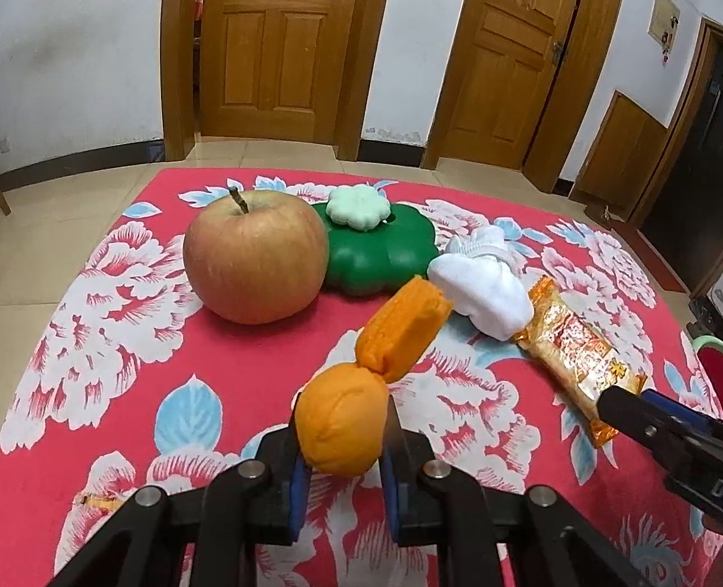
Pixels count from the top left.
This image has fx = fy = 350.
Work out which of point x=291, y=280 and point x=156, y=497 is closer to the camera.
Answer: point x=156, y=497
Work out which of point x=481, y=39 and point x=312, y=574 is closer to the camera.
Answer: point x=312, y=574
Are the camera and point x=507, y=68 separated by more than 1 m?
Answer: Yes.
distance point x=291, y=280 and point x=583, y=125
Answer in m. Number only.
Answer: 2.36
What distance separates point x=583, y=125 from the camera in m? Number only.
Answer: 1.68
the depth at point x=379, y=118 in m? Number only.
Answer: 1.57
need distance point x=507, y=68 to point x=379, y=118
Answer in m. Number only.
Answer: 0.93
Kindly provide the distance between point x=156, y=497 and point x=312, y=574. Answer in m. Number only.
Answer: 0.07
